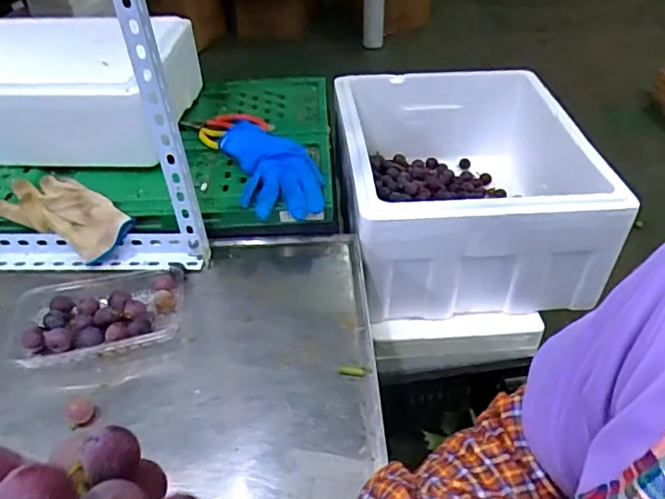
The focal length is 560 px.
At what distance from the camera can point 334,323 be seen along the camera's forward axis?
63.5cm

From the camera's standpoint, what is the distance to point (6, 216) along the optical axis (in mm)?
711

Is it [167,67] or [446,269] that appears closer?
[446,269]

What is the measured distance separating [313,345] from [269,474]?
14.7cm

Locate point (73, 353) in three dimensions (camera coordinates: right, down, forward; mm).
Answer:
(-272, 109, 586)

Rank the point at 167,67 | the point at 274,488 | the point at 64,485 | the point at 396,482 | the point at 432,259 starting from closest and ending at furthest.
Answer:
the point at 64,485, the point at 396,482, the point at 274,488, the point at 432,259, the point at 167,67

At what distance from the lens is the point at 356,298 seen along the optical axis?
26.81 inches

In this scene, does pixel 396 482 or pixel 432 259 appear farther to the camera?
pixel 432 259

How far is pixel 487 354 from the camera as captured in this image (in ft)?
2.758

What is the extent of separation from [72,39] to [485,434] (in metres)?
0.873

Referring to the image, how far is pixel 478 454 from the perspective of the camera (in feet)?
1.160

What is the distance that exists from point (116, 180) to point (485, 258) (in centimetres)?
52.1

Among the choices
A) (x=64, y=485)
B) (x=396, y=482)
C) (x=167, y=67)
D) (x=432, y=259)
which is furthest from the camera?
(x=167, y=67)

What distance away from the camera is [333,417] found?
54.2 centimetres

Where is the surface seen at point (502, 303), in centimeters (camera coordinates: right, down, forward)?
(25.3, 8.0, 82.7)

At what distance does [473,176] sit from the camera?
39.98 inches

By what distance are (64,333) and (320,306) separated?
282 mm

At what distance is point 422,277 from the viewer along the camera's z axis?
0.769 meters

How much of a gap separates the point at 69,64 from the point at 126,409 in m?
0.656

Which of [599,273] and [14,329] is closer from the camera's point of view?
[14,329]

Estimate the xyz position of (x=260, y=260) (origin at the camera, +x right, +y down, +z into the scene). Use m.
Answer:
(-0.093, 0.014, 0.723)

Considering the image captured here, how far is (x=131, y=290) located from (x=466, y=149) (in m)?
0.680

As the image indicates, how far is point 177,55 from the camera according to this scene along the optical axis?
2.828ft
